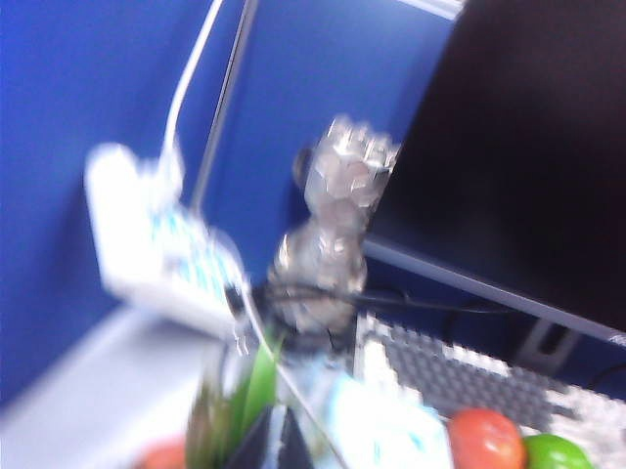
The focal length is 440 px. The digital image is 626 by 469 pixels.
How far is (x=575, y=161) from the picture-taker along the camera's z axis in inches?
16.78

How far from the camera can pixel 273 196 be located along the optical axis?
0.626 metres

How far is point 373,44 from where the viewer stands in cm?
54.8

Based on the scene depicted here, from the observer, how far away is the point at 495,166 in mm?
434

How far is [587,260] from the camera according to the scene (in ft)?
1.514

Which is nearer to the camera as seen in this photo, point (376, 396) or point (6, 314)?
point (6, 314)

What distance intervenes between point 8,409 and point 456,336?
1.733 feet

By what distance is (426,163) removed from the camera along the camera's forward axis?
1.436 feet

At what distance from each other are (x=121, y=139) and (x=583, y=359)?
2.149 feet

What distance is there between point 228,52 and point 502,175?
356mm

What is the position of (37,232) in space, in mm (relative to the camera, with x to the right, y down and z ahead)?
(-202, -3, 318)

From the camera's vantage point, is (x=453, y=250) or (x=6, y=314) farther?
(x=453, y=250)

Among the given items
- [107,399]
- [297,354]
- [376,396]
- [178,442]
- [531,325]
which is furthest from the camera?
[531,325]

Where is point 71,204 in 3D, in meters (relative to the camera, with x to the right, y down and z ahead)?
(-0.194, -0.024, 0.347)

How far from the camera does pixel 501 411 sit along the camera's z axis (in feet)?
1.710

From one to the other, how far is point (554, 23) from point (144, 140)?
0.385 metres

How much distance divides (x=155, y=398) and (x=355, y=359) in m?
0.226

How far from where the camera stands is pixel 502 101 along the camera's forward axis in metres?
0.411

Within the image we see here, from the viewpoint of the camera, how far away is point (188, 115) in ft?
1.661

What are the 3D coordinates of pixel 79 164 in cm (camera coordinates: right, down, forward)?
(-18.5, -5.4, 34.1)

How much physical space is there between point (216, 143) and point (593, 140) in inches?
17.26

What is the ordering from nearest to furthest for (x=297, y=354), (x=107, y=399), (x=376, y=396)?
(x=107, y=399), (x=376, y=396), (x=297, y=354)

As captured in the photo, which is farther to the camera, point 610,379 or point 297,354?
point 610,379
